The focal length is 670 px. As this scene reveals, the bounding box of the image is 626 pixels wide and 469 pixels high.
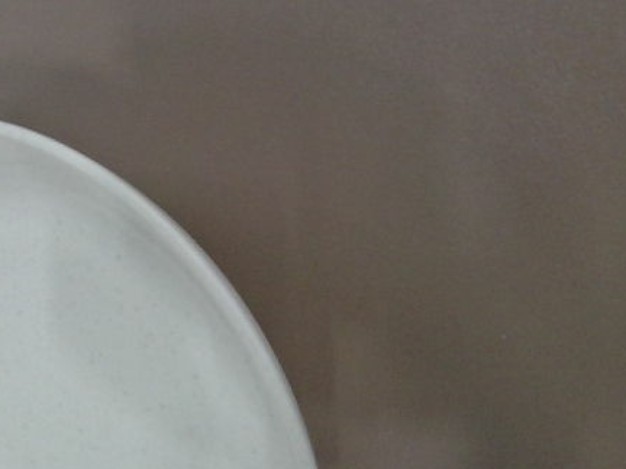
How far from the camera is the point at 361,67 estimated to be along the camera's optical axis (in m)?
0.170

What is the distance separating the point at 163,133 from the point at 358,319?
2.95 inches

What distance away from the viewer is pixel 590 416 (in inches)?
6.68

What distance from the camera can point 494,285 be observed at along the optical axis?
17.0 centimetres

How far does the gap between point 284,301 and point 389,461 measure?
0.165ft

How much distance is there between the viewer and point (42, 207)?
187 millimetres

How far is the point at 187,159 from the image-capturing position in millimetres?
186

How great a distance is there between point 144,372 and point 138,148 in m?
0.064

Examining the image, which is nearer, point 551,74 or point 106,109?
point 551,74

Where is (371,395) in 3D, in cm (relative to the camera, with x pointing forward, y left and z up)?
(18.3, -1.5, -4.3)

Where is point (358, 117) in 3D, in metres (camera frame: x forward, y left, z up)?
(0.172, -0.012, 0.030)

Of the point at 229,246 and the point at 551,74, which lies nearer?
the point at 551,74

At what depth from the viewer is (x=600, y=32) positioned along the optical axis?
15.5cm

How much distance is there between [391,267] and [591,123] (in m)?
0.058

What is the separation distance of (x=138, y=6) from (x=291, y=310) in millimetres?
96

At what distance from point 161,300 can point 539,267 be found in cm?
9.7

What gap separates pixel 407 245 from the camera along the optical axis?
17.4cm

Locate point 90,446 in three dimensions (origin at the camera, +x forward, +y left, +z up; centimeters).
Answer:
(19.8, 6.6, -6.3)

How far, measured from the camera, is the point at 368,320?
180mm

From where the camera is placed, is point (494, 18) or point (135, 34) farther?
point (135, 34)

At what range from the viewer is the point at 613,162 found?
15.9 centimetres
